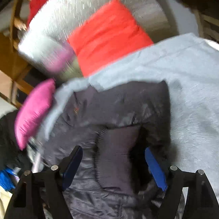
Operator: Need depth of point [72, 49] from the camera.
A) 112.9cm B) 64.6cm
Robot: B
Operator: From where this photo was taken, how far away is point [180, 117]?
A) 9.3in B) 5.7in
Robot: B
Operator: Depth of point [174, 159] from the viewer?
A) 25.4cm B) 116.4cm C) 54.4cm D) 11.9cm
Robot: D
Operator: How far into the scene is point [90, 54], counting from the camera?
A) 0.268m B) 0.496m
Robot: B
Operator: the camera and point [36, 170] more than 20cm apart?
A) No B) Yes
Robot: B
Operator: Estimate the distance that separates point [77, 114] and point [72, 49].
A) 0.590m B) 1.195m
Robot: A
